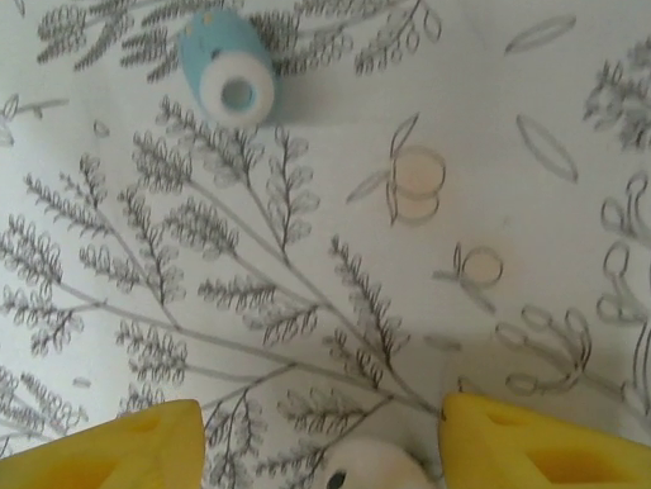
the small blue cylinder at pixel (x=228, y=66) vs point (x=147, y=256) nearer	The small blue cylinder at pixel (x=228, y=66)
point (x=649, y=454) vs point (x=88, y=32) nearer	Point (x=649, y=454)
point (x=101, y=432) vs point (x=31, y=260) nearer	Point (x=101, y=432)
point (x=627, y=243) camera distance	82 millimeters
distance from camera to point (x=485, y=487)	73 millimeters
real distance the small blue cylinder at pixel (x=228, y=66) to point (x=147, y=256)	50 millimeters
